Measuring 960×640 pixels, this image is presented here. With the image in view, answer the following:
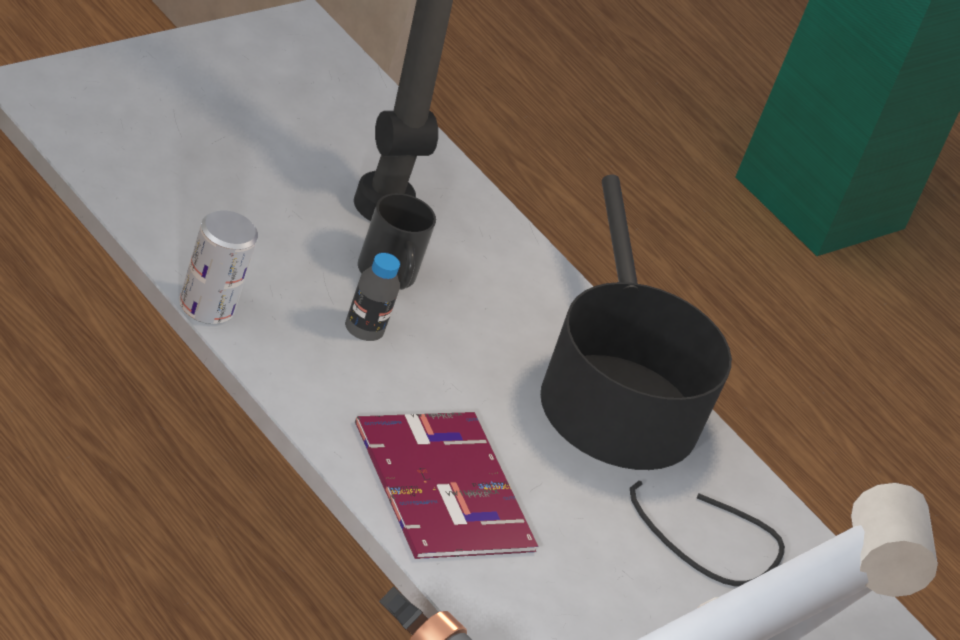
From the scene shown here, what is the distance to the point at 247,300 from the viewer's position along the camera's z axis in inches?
153.41

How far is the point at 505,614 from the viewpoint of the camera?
3620 mm

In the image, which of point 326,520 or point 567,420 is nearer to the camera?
point 567,420

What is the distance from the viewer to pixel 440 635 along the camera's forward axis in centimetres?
340.7

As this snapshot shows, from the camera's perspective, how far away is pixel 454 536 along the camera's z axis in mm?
3677

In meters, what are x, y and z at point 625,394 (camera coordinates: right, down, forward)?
(0.164, 0.084, 3.789)

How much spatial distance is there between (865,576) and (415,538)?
1.753 ft

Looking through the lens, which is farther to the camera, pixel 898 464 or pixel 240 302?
pixel 898 464

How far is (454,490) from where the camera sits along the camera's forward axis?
147.00 inches

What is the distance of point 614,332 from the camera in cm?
397.6

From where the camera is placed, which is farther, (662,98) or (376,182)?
(662,98)

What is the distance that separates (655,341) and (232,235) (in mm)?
539

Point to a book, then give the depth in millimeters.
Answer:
[445, 485], 3736 millimeters

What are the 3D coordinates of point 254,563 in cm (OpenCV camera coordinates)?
(-30.8, 33.2, 458.0)

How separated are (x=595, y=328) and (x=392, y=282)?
0.263m

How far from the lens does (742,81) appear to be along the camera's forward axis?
581.5 cm

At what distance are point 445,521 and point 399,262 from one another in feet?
1.112

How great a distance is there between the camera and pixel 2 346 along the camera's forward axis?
15.649ft
